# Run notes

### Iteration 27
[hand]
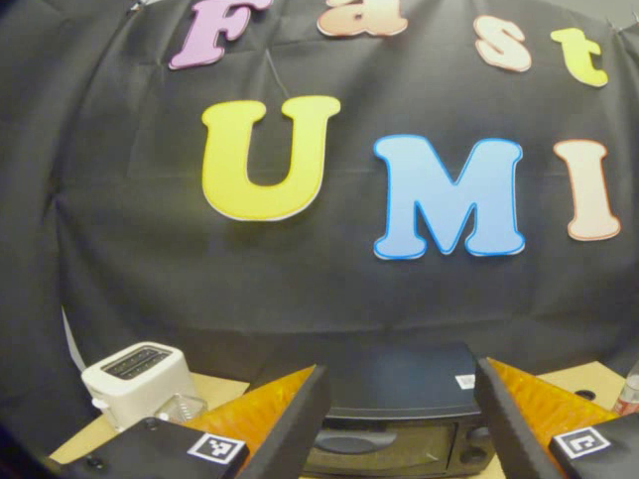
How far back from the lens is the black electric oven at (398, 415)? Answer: 32.1 centimeters.
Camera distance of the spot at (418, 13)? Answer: 63.3 centimeters.

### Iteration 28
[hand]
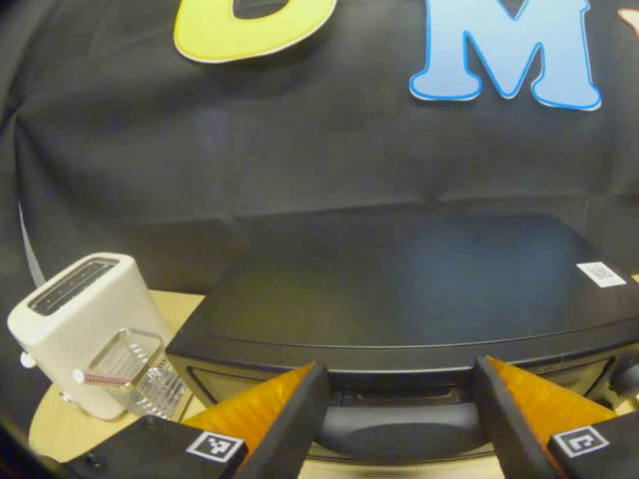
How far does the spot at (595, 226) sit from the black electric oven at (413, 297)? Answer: 49.0 centimeters.
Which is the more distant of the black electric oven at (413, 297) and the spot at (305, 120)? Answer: The spot at (305, 120).
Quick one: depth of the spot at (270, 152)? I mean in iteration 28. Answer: 46.6 centimeters.

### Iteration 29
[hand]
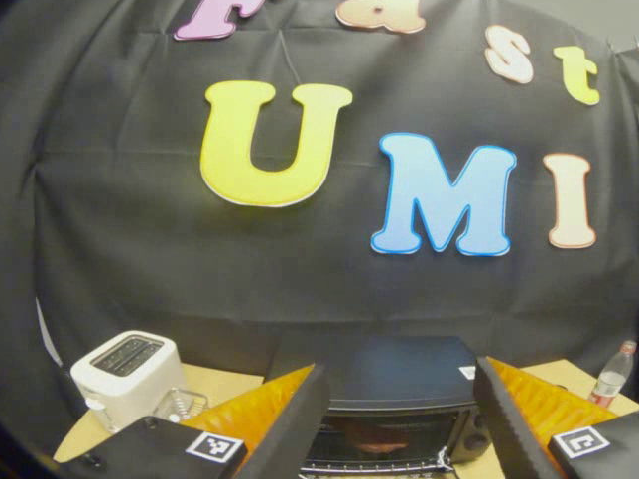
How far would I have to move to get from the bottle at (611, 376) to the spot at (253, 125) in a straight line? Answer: 96.7 centimeters.

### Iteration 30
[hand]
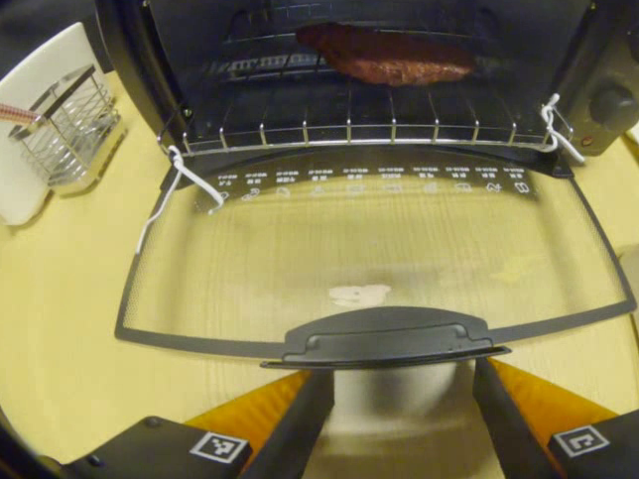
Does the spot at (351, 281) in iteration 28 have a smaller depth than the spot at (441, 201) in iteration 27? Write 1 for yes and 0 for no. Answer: 1
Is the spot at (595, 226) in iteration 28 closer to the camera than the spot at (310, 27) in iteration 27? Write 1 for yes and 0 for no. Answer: 1
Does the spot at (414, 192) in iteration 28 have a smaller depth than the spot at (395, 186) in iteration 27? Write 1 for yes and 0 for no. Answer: 1
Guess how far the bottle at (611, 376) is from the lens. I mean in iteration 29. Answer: 35.3 centimeters.
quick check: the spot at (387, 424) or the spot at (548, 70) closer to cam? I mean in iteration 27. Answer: The spot at (387, 424).
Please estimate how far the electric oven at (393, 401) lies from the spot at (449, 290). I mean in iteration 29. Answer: 42.8 centimeters.
